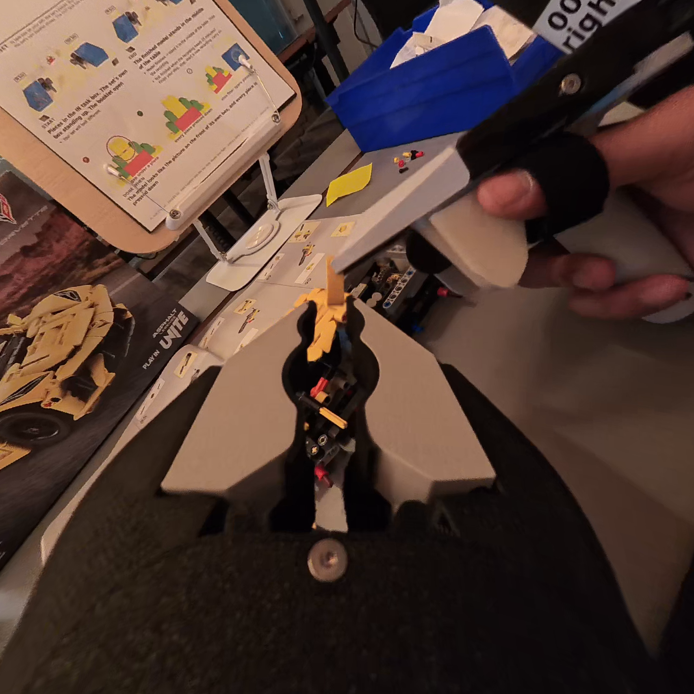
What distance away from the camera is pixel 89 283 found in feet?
1.27

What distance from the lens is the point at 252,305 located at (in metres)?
0.43

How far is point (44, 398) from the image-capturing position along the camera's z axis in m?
0.37

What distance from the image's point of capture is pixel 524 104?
107 millimetres

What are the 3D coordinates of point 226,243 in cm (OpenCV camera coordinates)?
(-73.9, -62.4, 192.1)

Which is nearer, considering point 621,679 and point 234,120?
point 621,679

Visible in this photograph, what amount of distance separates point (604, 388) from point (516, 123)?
14.2cm

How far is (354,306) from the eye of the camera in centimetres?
12.4

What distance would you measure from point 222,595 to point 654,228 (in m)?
0.20

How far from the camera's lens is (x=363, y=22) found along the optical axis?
3.78 m

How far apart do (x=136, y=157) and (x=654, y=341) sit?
1.705 feet

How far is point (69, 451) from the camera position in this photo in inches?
15.61

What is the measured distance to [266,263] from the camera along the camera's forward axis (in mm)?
497

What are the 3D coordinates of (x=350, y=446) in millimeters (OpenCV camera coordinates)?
(1, 70, 235)

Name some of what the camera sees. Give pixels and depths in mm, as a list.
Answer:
- yellow lego sub-assembly (324, 332): 219 mm
- blue bin (431, 90): 398 mm
- stand (263, 237): 547 mm

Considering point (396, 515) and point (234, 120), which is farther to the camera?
point (234, 120)

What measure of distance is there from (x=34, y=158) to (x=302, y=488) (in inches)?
18.15

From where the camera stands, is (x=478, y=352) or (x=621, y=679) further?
(x=478, y=352)
